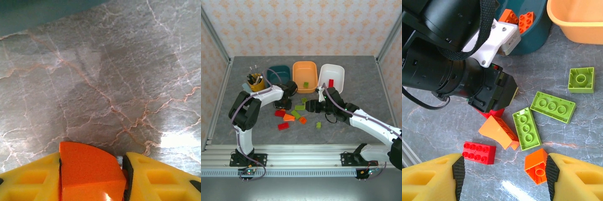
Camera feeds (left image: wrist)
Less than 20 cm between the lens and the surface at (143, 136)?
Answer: Yes
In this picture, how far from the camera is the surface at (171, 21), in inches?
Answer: 2.8
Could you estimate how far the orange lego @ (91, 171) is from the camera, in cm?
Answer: 7.7
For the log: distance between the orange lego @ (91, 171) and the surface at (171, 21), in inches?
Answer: 3.0
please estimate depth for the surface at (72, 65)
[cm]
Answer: 8.2
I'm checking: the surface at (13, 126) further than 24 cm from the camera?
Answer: No
